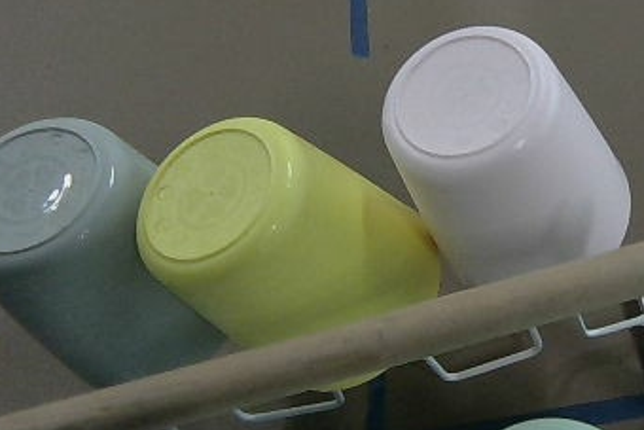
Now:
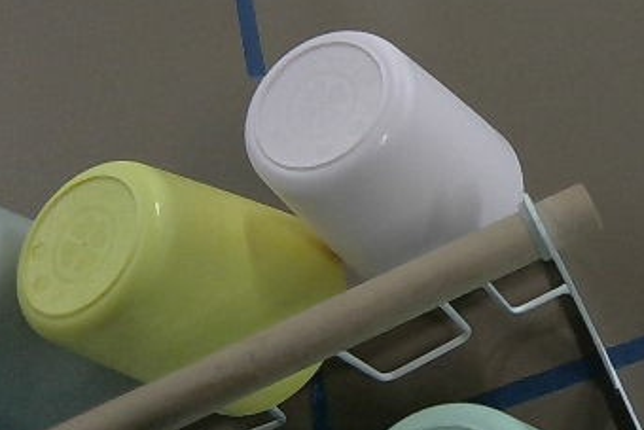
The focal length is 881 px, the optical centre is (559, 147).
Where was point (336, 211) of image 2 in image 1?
[460, 204]
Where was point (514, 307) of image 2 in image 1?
[589, 330]
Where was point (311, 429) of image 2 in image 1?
[366, 415]
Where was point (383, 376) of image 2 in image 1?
[448, 375]
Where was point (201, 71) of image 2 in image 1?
[305, 41]
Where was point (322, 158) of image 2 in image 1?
[461, 149]
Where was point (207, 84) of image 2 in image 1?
[309, 55]
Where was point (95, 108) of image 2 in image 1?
[196, 61]
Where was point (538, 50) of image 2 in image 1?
[642, 76]
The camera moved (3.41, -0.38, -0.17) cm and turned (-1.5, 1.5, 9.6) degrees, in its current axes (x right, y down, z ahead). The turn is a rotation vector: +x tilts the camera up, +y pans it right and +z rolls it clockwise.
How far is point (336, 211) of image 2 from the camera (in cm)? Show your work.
Same point in image 1: (460, 204)
Lens distortion: small
Without the rotation = (460, 204) rotated by (1.5, -1.5, -9.6) degrees = (446, 199)
Disparity in x = 446 - 336 = 110 px
Pixels from centre = 446 - 559 = -113 px
Depth = (focal length × move right - pixels from centre × move ahead) / disparity = (881 × 3.41 - (-113) × (-0.17)) / 110 = (3004.21 - 19.21) / 110 = 2985 / 110 = 27.1 cm
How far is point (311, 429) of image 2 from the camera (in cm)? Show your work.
Same point in image 1: (366, 415)
Lens distortion: small
Without the rotation = (366, 415) rotated by (1.5, -1.5, -9.6) degrees = (389, 422)
Disparity in x = 389 - 311 = 78 px
Pixels from centre = 389 - 559 = -170 px
Depth = (focal length × move right - pixels from centre × move ahead) / disparity = (881 × 3.41 - (-170) × (-0.17)) / 78 = (3004.21 - 28.9) / 78 = 2975.31 / 78 = 38.1 cm
